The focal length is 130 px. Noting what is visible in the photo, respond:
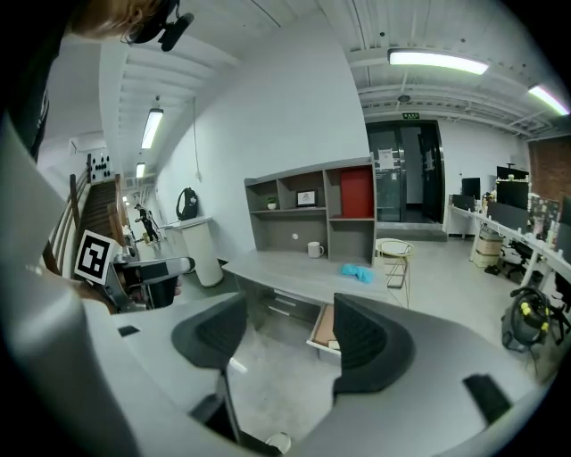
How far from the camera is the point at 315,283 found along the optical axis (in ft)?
2.126

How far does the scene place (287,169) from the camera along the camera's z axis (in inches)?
37.40

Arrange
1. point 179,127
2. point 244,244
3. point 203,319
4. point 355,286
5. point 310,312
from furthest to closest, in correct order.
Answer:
point 179,127
point 244,244
point 310,312
point 355,286
point 203,319

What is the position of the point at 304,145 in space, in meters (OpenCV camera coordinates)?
(0.115, -0.565, 0.835)

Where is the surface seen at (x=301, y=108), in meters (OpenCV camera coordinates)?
(0.093, -0.841, 0.759)

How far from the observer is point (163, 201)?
309.8cm

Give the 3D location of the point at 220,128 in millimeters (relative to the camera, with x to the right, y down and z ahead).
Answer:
(-736, -1101, 1203)

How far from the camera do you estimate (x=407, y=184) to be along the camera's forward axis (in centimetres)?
258.2

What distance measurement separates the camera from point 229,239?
1616mm

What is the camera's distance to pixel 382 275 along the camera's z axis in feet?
1.972

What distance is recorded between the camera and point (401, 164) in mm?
2401

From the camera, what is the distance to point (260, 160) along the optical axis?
1.054m

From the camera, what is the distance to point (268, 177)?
1.024 m

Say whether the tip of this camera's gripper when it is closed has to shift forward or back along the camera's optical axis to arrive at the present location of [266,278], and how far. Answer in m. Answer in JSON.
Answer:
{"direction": "forward", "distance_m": 0.647}

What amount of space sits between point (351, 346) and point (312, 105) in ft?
3.683

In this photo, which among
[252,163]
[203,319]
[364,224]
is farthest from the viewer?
[252,163]

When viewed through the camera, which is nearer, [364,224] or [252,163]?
[364,224]

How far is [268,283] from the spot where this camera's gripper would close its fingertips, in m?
0.647

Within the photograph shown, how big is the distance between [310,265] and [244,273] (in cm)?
41.8

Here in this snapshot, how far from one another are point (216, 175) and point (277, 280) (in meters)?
1.402

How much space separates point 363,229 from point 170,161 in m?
3.621

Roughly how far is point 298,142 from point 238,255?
1.386 metres

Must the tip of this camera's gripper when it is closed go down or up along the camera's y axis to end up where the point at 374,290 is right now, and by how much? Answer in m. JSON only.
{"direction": "down", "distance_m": 0.223}

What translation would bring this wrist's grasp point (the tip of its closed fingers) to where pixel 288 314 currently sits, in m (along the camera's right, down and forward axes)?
(0.014, 0.631, 0.868)

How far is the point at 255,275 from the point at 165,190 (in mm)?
3851

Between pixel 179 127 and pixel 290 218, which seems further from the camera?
pixel 179 127
